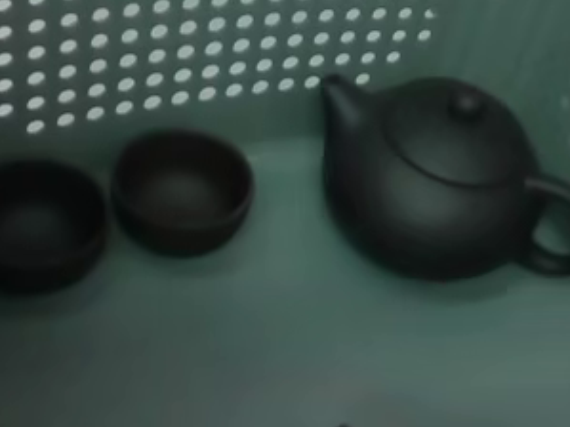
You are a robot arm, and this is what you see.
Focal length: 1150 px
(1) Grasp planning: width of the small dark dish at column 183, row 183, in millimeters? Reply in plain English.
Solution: From the image, the width of the small dark dish at column 183, row 183 is estimated at 46 mm.
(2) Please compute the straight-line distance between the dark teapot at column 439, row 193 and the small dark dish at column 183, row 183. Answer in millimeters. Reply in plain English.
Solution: The direct distance between the dark teapot at column 439, row 193 and the small dark dish at column 183, row 183 works out to 88 mm.
